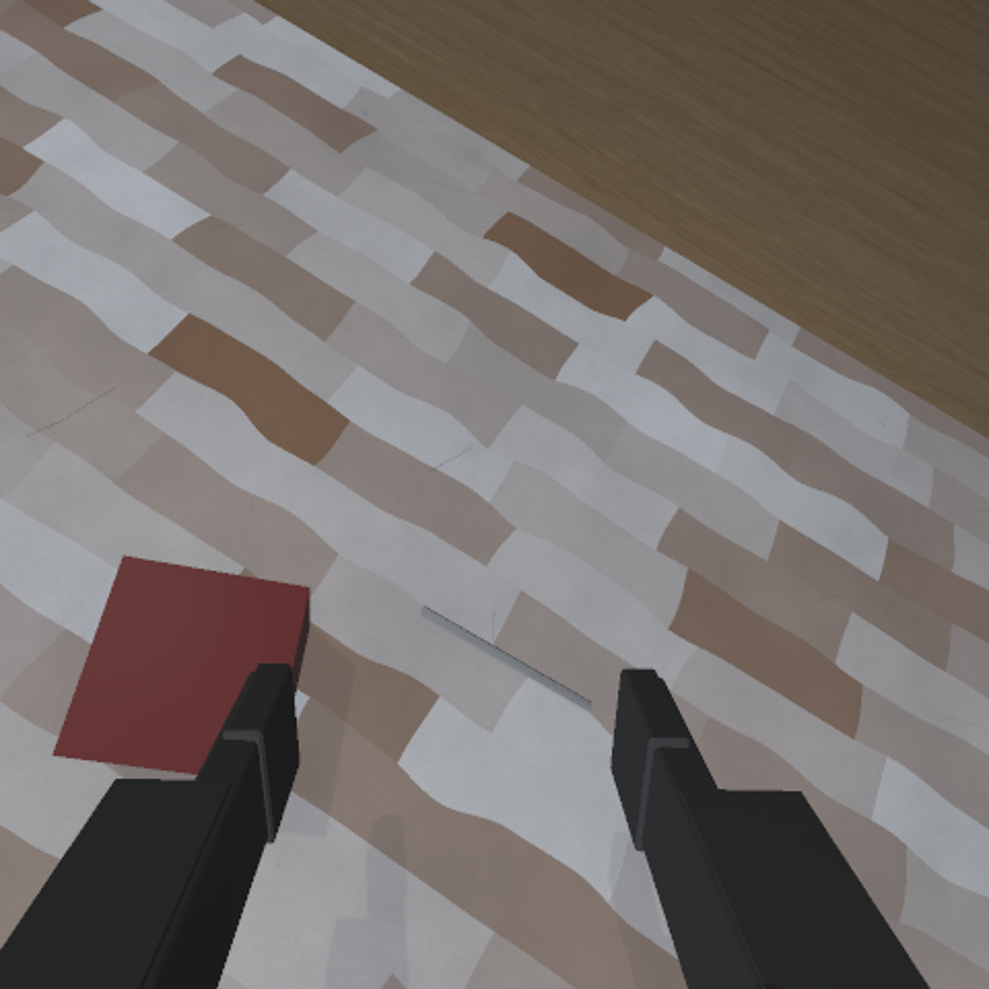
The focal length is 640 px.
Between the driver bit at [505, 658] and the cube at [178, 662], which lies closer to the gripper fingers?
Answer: cube
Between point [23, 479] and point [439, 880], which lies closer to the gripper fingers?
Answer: point [439, 880]
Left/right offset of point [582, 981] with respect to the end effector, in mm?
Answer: right 40
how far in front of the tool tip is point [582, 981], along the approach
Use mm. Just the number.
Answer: 34
